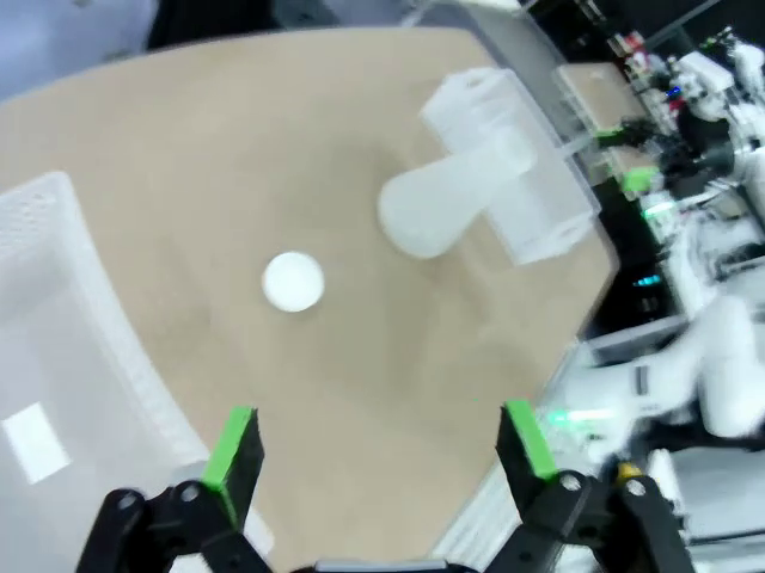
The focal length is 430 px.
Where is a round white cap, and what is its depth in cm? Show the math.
Location: (293, 282)
Edges: (279, 254), (306, 309)
Apparent size = sqrt((306 - 279)**2 + (309 - 254)**2) = 61 px
Real size ~ 5.5 cm
Depth = focal length * real size / apparent size = 430 * 5.5 / 61 = 38.8 cm
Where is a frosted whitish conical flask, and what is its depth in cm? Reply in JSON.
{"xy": [445, 203], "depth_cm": 42.5}
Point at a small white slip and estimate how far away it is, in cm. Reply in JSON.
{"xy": [35, 437], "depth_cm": 22.5}
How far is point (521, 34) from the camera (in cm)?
329.0
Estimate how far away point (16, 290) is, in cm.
24.4
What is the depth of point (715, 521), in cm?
167.1
